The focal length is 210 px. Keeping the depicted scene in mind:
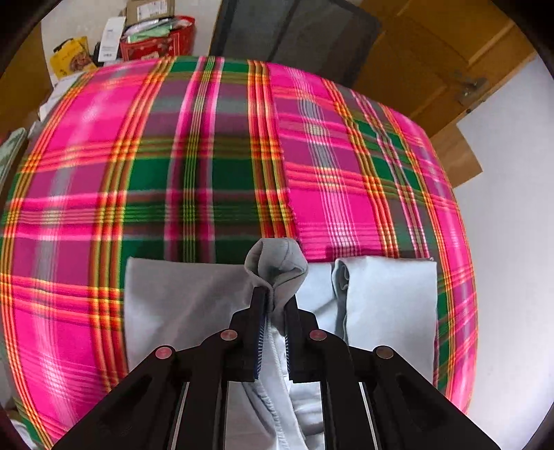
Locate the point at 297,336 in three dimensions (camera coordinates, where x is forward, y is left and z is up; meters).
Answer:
(0.084, -0.010, -0.042)

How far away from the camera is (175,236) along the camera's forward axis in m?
0.15

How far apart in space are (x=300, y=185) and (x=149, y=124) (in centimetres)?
17.0

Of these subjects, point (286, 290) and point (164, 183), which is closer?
point (286, 290)

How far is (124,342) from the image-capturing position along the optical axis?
0.11 metres

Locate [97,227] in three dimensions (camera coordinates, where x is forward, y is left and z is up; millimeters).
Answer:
(129, 145, 8)

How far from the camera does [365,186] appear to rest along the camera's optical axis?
23.1 cm

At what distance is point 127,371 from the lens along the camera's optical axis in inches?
4.12

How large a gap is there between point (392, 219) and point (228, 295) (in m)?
0.21

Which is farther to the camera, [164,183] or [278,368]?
[164,183]

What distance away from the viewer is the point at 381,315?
0.16 meters

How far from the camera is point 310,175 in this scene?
0.682 ft

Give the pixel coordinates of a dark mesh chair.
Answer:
(294,31)

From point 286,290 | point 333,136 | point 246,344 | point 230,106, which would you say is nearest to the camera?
point 246,344

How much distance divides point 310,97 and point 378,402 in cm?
32.9

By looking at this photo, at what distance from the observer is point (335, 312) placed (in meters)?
0.16

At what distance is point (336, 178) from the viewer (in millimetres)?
217

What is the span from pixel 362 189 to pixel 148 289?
0.23m
